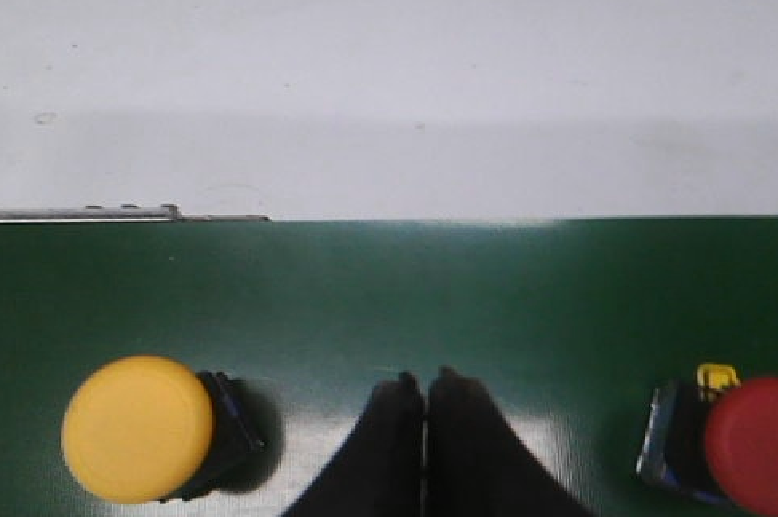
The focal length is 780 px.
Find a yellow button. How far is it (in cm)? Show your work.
Position in the image: (139, 423)
Opposite edges: (63, 430), (213, 430)
Size in pixels = 213 - 63 = 150 px
Actual size ≈ 3.8 cm
Distance = focal length · actual size / size in pixels = 780 · 3.8 / 150 = 19.8 cm
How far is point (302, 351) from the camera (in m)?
0.280
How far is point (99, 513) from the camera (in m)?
0.263
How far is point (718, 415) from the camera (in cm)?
22.0
